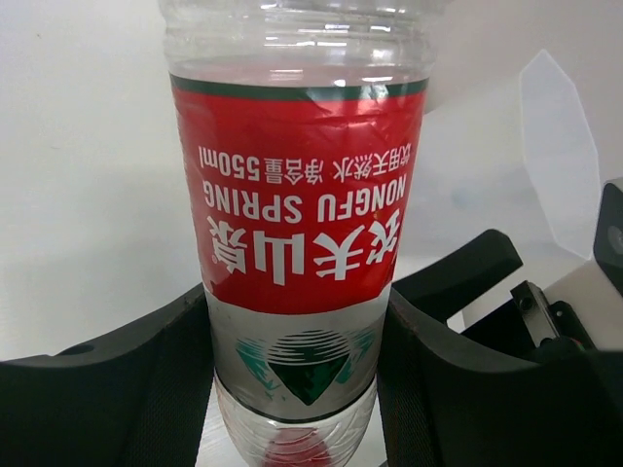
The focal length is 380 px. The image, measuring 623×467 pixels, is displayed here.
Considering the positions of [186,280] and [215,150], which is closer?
[215,150]

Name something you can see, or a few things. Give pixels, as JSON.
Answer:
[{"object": "red-labelled clear bottle", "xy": [297, 225]}]

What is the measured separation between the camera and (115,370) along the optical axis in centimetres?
6.5

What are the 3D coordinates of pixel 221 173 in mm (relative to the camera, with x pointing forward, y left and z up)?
(78, 18, 13)

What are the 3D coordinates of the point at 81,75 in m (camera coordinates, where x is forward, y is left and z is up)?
(0.374, 0.228, 0.160)

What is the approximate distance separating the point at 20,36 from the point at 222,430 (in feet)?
1.434

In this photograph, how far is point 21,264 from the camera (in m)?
0.326

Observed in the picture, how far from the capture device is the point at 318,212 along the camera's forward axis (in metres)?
0.079

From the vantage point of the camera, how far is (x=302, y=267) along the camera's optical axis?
0.277 feet

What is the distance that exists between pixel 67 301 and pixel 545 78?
1.832 ft

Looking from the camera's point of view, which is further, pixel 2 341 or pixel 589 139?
pixel 589 139

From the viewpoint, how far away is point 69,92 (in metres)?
0.366

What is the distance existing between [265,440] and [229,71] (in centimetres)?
10.4

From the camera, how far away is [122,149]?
0.390 m

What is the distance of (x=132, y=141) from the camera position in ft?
1.302

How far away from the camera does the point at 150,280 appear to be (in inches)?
15.39

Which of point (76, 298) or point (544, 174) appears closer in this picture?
point (76, 298)

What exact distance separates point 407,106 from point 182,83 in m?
0.045
